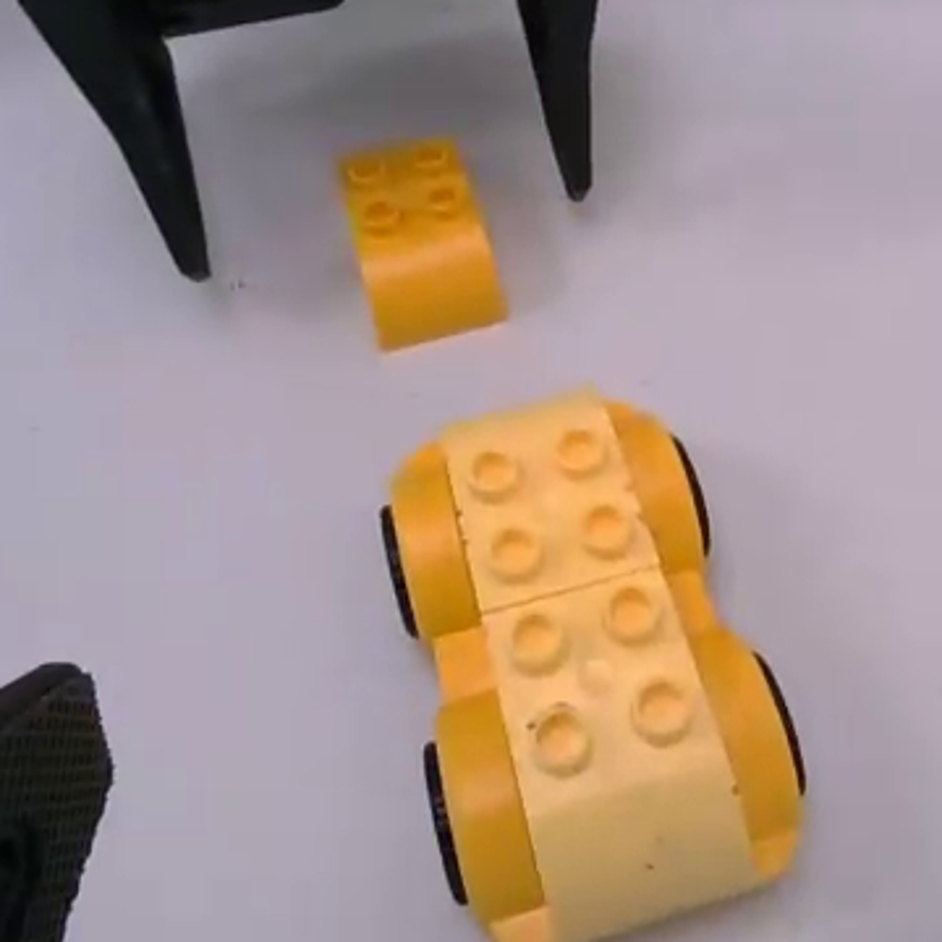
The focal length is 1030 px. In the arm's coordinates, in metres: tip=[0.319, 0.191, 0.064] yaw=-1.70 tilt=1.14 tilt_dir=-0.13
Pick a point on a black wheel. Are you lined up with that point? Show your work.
Black wheel: pixel (430, 760)
Where the gripper would land if lowered straight down: (600, 885)
Offset right in the image ≈ -0.028 m
Offset up in the image ≈ 0.021 m
Image right, in the arm's axes = (cos(yaw), sin(yaw)) = (cos(-1.70), sin(-1.70)) = (-0.129, -0.992)
Image up, in the arm's axes = (-sin(yaw), cos(yaw)) = (0.992, -0.129)
Move = offset right · image right + offset up · image up = -0.028 · (-0.129, -0.992) + 0.021 · (0.992, -0.129) = (0.024, 0.025) m
New position = tip + move = (0.319, 0.191) + (0.024, 0.025) = (0.343, 0.216) m
Length of the move = √(0.024² + 0.025²) = 0.035 m
Lined up (within 0.02 m)? 0.035 ≥ 0.02, so no
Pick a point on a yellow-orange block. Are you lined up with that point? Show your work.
Yellow-orange block: pixel (417, 226)
Where the gripper would land if lowered straight down: (600, 885)
Offset right in the image ≈ -0.043 m
Offset up in the image ≈ 0.147 m
Image right, in the arm's axes = (cos(yaw), sin(yaw)) = (cos(-1.70), sin(-1.70)) = (-0.129, -0.992)
Image up, in the arm's axes = (-sin(yaw), cos(yaw)) = (0.992, -0.129)
Move = offset right · image right + offset up · image up = -0.043 · (-0.129, -0.992) + 0.147 · (0.992, -0.129) = (0.151, 0.024) m
New position = tip + move = (0.319, 0.191) + (0.151, 0.024) = (0.470, 0.215) m
Length of the move = √(0.151² + 0.024²) = 0.153 m
Lined up (within 0.02 m)? 0.153 ≥ 0.02, so no
